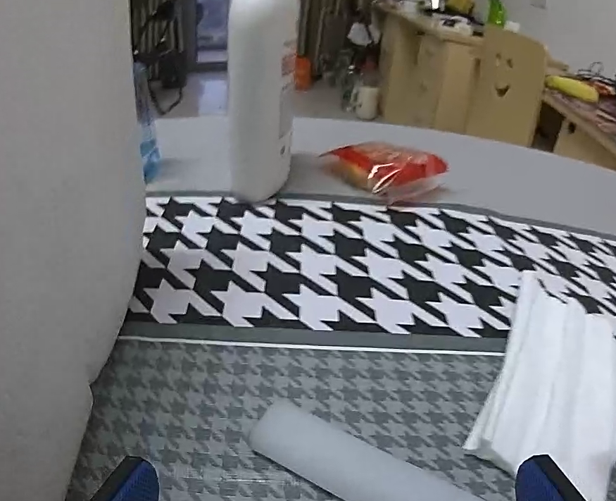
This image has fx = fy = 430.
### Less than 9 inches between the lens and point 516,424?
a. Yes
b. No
a

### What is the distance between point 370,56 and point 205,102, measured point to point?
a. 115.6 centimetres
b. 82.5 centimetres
a

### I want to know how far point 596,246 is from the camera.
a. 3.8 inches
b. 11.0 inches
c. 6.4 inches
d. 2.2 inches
b

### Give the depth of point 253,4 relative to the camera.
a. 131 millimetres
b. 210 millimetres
b

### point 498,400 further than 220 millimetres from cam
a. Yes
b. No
b

